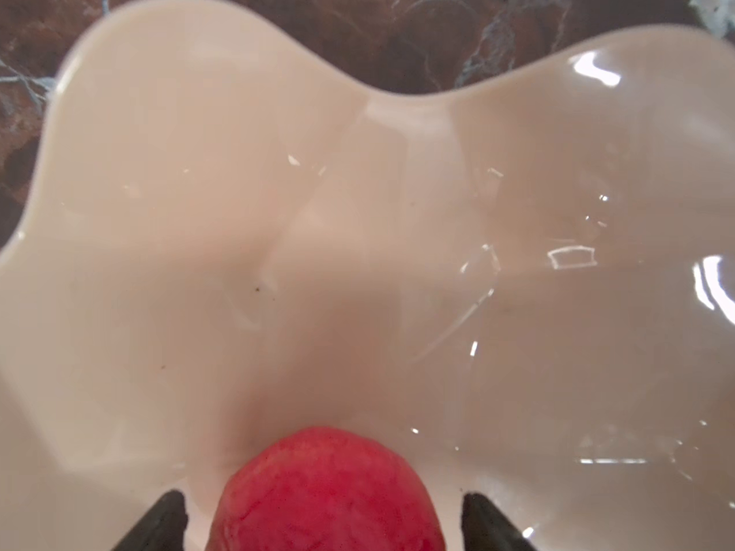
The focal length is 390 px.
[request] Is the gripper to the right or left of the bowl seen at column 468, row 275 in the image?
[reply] left
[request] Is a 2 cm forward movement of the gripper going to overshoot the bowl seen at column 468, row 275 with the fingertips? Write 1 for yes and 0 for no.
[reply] 0
